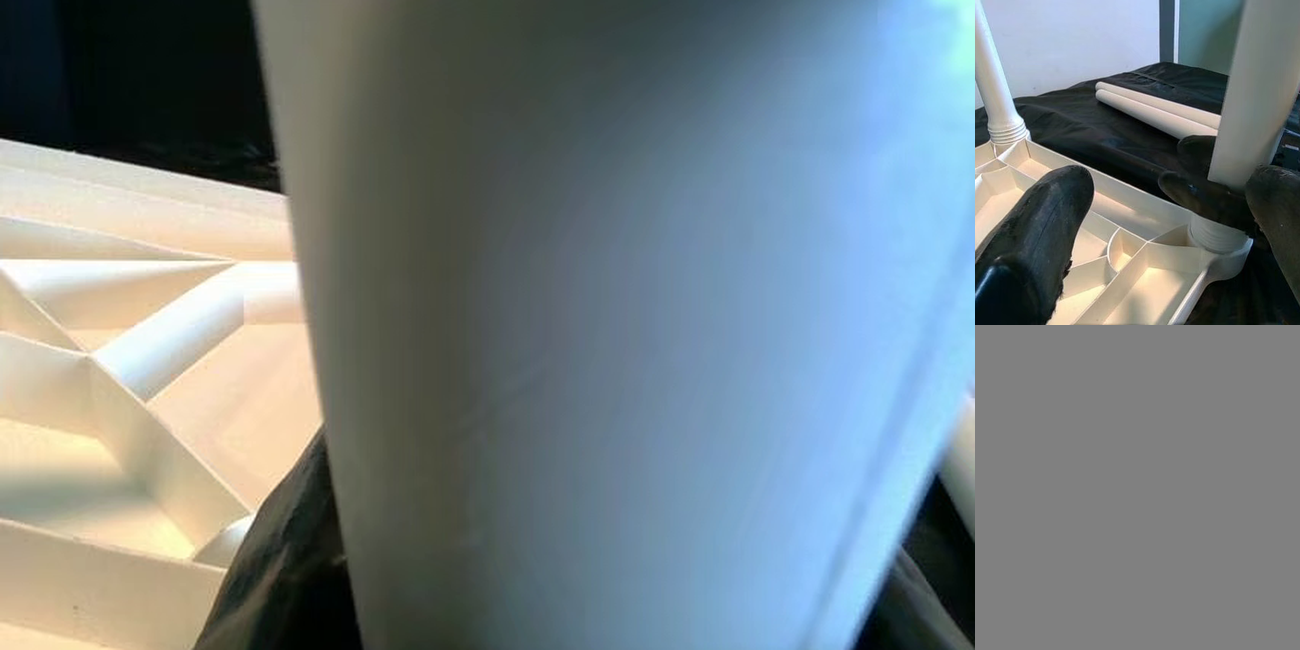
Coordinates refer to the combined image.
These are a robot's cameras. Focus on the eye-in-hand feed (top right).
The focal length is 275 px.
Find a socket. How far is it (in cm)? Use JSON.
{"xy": [1220, 237], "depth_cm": 19.6}
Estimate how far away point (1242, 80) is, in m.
0.136
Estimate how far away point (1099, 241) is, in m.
0.253
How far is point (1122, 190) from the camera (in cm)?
28.4
